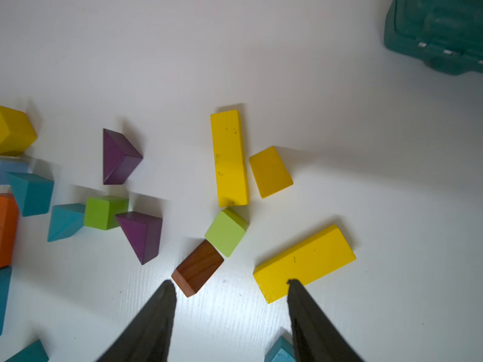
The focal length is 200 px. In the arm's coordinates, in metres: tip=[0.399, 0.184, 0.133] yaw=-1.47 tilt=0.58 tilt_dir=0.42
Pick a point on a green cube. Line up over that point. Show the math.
Green cube: at (226, 231)
Where the gripper would land: (252, 238)
Error right in the picture ≈ -0.021 m
Error up in the picture ≈ 0.011 m
Picture right, in the arm's axes = (cos(yaw), sin(yaw)) = (cos(-1.47), sin(-1.47)) = (0.101, -0.995)
Picture up, in the arm's axes = (-sin(yaw), cos(yaw)) = (0.995, 0.101)
Move = error right × picture right + error up × picture up = -0.021 × (0.101, -0.995) + 0.011 × (0.995, 0.101) = (0.009, 0.022) m
New position = tip + move = (0.399, 0.184) + (0.009, 0.022) = (0.408, 0.206) m
Length of the move = √(0.009² + 0.022²) = 0.024 m
Already lined up (within 0.02 m)? 0.024 ≥ 0.02, so no
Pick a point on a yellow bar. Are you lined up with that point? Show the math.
Yellow bar: at (323, 253)
Where the gripper would land: (252, 238)
Error right in the picture ≈ 0.066 m
Error up in the picture ≈ -0.006 m
Picture right, in the arm's axes = (cos(yaw), sin(yaw)) = (cos(-1.47), sin(-1.47)) = (0.101, -0.995)
Picture up, in the arm's axes = (-sin(yaw), cos(yaw)) = (0.995, 0.101)
Move = error right × picture right + error up × picture up = 0.066 × (0.101, -0.995) + (-0.006) × (0.995, 0.101) = (0.001, -0.066) m
New position = tip + move = (0.399, 0.184) + (0.001, -0.066) = (0.400, 0.118) m
Length of the move = √(0.001² + (-0.066)²) = 0.066 m
Lined up (within 0.02 m)? 0.066 ≥ 0.02, so no
